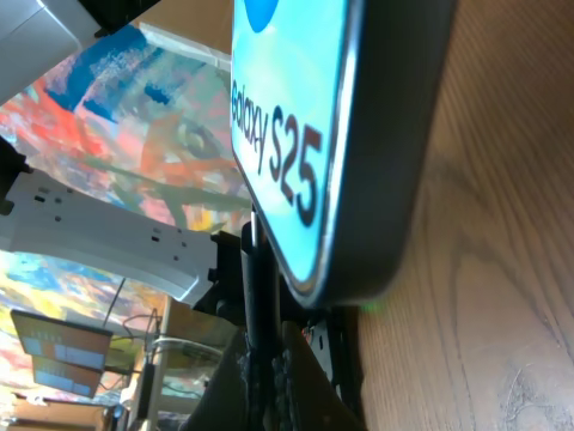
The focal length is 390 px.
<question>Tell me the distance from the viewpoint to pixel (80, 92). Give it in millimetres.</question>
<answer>around 872 mm</answer>
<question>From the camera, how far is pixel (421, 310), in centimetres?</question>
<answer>around 34.5 cm</answer>
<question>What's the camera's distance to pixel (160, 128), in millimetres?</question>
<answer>around 963 mm</answer>
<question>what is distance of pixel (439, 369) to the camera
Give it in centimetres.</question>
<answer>around 31.2 cm</answer>
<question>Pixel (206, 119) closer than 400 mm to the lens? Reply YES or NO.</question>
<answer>NO</answer>
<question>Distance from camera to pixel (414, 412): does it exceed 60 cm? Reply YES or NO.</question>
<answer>NO</answer>
